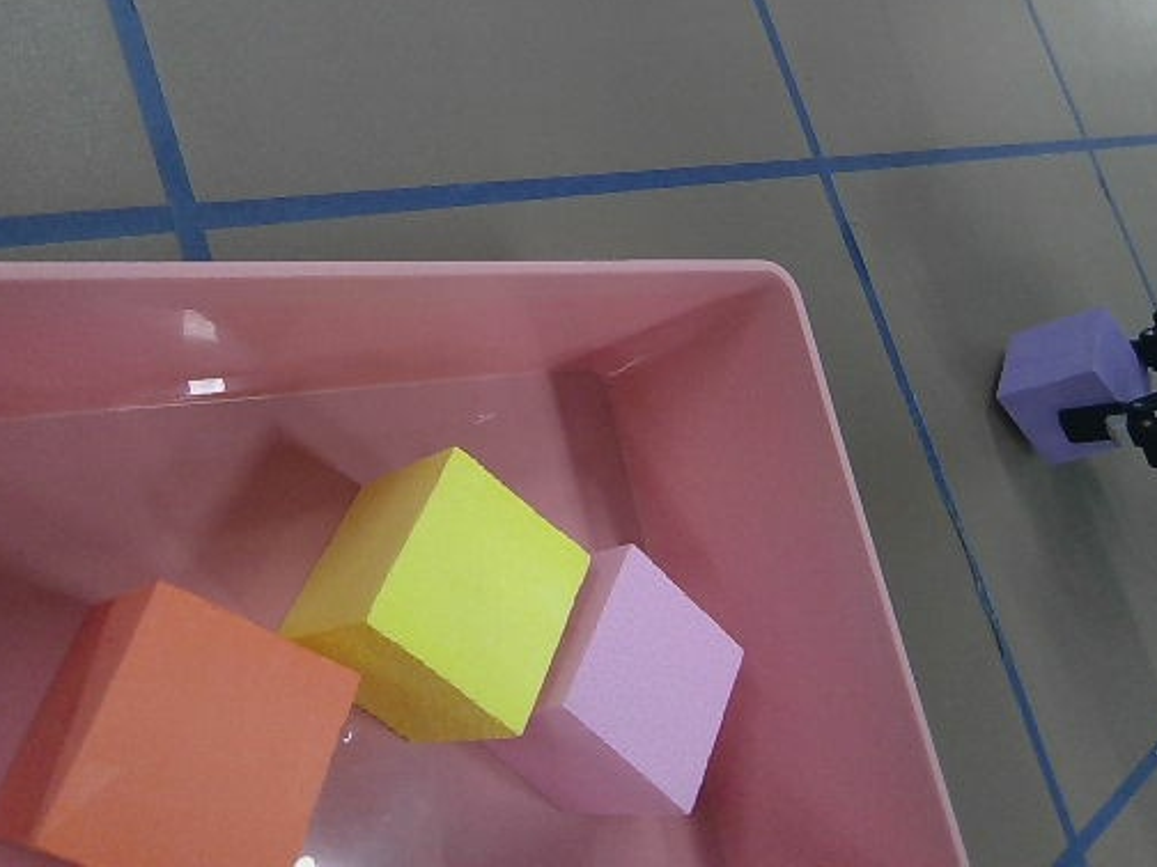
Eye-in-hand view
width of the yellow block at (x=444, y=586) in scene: 0.081 metres
